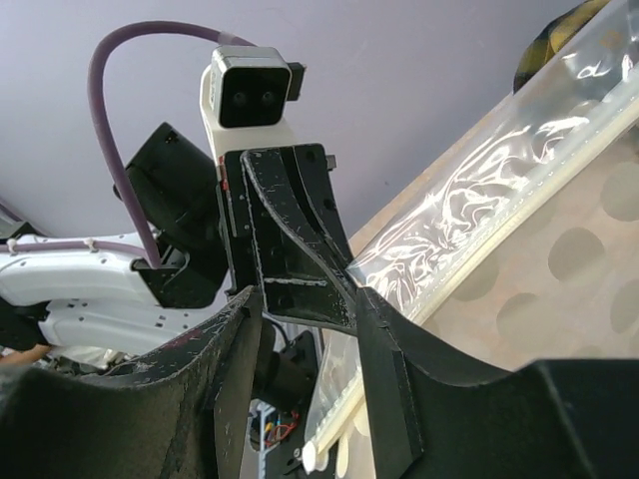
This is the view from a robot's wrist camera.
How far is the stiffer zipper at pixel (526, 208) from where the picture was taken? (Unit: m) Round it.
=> 0.13 meters
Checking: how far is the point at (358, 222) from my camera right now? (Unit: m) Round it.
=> 0.75 meters
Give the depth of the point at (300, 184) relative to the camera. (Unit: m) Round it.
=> 0.23 meters
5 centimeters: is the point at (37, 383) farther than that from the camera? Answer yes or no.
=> no
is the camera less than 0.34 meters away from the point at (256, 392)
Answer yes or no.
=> no
